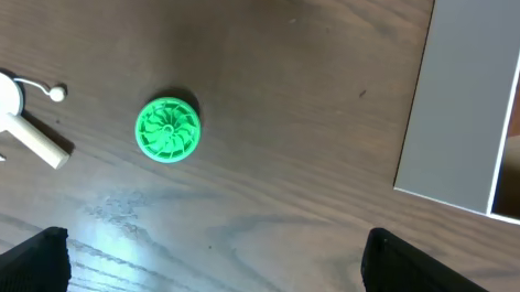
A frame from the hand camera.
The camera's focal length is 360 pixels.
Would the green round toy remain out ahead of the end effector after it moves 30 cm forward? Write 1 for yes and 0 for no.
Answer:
0
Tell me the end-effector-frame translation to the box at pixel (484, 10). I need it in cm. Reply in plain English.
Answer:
Head 21.3 cm right, 2.8 cm up and 21.4 cm forward.
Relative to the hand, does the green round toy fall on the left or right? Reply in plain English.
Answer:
From what I can see, left.
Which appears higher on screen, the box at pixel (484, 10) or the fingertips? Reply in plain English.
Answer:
In the image, the box at pixel (484, 10) appears higher than the fingertips.
